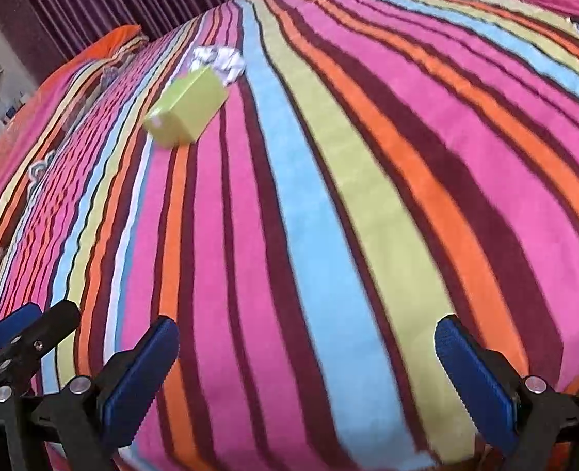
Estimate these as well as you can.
The depth of the spot at pixel x=307, y=371 is 13.9 centimeters.
The spot at pixel x=468, y=11 is at a depth of 28.5 centimeters.
Of the spot at pixel x=429, y=406 and the spot at pixel x=491, y=91, the camera is farther from the spot at pixel x=491, y=91.
From where the picture was taken, the spot at pixel x=376, y=377 is about 12.7 centimeters away.
From where the picture was taken, the spot at pixel x=193, y=272 is about 19.7 centimeters away.
The spot at pixel x=131, y=133 lies at roughly 41.9 centimeters from the camera.
